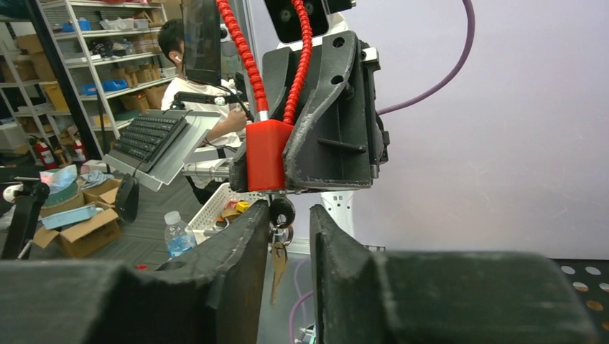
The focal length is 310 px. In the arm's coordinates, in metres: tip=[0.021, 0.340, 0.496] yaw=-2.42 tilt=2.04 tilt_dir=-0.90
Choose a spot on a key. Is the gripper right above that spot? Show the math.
Key: at (280, 247)
Spot straight below the gripper: (289, 207)
Offset right in the picture ~ -0.006 m
Offset up in the picture ~ -0.008 m
Picture right, in the arm's axes = (cos(yaw), sin(yaw)) = (cos(-2.42), sin(-2.42)) = (-0.751, -0.661)
Picture up, in the arm's axes = (-sin(yaw), cos(yaw)) = (0.661, -0.751)
Move = offset right * picture right + offset up * picture up = -0.006 * (-0.751, -0.661) + (-0.008) * (0.661, -0.751) = (-0.001, 0.010) m
Target = tip + move = (0.021, 0.340) + (-0.001, 0.010) = (0.020, 0.350) m
Distance to move = sqrt((-0.001)**2 + 0.010**2) = 0.010 m
Lined up (within 0.02 m)? 0.010 < 0.02, so yes
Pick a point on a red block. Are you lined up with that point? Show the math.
Red block: at (267, 132)
Spot straight below the gripper: (289, 207)
Offset right in the picture ~ -0.005 m
Offset up in the picture ~ -0.002 m
Picture right, in the arm's axes = (cos(yaw), sin(yaw)) = (cos(-2.42), sin(-2.42)) = (-0.751, -0.661)
Picture up, in the arm's axes = (-sin(yaw), cos(yaw)) = (0.661, -0.751)
Move = offset right * picture right + offset up * picture up = -0.005 * (-0.751, -0.661) + (-0.002) * (0.661, -0.751) = (0.002, 0.005) m
Target = tip + move = (0.021, 0.340) + (0.002, 0.005) = (0.023, 0.345) m
Distance to move = sqrt(0.002**2 + 0.005**2) = 0.005 m
Lined up (within 0.02 m)? 0.005 < 0.02, so yes
